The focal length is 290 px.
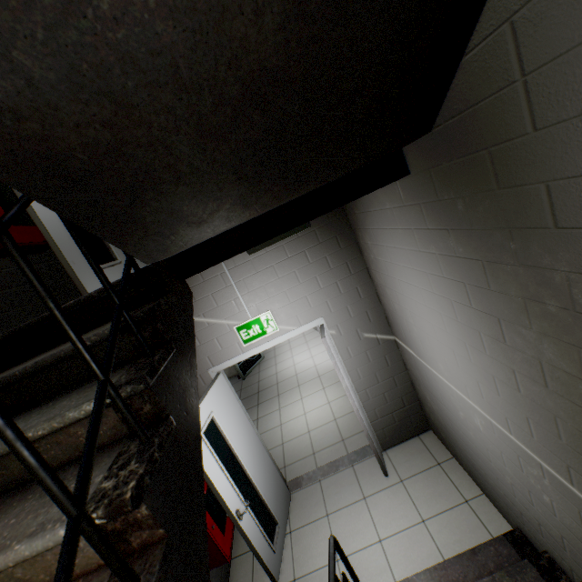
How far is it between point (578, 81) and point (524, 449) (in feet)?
6.79

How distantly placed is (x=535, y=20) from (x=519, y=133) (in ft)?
0.97

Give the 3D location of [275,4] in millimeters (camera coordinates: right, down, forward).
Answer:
(-35, -670, 679)

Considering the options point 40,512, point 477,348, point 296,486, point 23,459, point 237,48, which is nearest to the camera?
point 23,459

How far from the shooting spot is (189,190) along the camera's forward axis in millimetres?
1088

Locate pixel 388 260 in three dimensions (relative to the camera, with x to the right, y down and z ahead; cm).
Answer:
(90, -28, 269)

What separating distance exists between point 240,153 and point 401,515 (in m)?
3.94

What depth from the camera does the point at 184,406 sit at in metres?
1.15

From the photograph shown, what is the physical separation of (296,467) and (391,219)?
3.98 metres

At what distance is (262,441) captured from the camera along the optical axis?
3.96 metres

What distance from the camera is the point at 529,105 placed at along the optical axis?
0.91 m

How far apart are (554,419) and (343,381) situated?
2.04 m

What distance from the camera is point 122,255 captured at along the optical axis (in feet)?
9.02

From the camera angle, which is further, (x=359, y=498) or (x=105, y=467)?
(x=359, y=498)

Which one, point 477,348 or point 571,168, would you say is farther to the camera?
point 477,348

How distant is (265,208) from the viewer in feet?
4.58

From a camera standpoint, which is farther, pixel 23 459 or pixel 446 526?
pixel 446 526

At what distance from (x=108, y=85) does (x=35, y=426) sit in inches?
43.3

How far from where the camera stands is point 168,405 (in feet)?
3.47

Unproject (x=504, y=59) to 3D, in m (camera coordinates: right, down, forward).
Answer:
(0.68, -0.74, 0.93)

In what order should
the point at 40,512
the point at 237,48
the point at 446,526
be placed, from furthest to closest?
the point at 446,526, the point at 40,512, the point at 237,48

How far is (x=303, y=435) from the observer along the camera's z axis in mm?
5012

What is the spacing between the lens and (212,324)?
345cm
